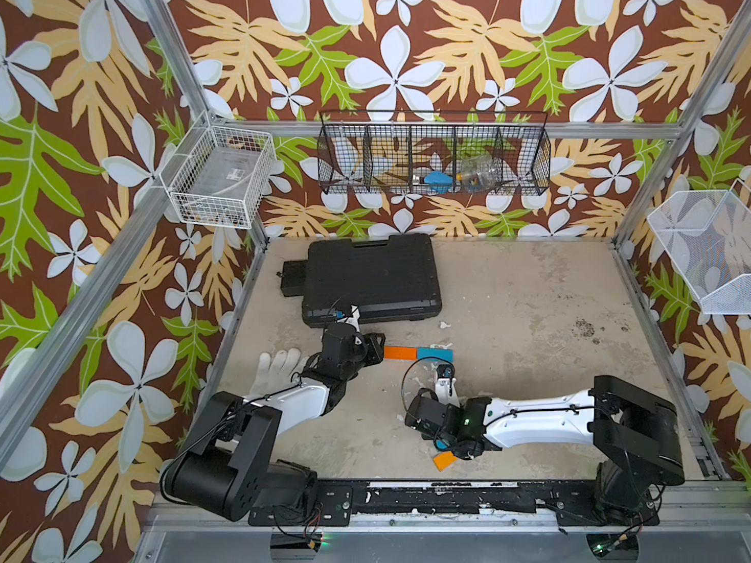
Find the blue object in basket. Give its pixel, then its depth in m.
(440, 182), 0.961 m
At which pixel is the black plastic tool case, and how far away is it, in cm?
(396, 278), 103.2 cm
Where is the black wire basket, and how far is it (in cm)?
(374, 151), 98.5 cm
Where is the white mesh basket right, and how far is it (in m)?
(733, 257), 0.812 m
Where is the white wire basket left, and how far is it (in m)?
(219, 178), 0.864 m
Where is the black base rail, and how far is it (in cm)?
(329, 504), 75.2 cm
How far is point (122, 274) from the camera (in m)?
0.639
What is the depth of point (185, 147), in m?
0.853
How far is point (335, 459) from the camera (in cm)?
81.7
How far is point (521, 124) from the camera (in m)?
0.952
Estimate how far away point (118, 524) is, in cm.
67.3
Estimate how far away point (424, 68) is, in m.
0.853
